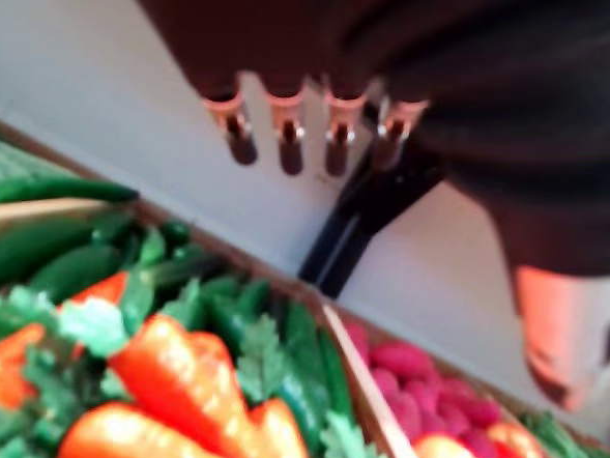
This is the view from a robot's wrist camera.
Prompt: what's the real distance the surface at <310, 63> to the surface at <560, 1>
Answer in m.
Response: 0.050 m

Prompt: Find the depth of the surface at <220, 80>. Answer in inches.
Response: 3.7 in

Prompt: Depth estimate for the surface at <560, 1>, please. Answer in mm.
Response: 49 mm

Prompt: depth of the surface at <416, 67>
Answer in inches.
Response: 2.7 in

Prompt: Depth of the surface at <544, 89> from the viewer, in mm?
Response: 60 mm

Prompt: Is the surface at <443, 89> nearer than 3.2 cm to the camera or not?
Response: no

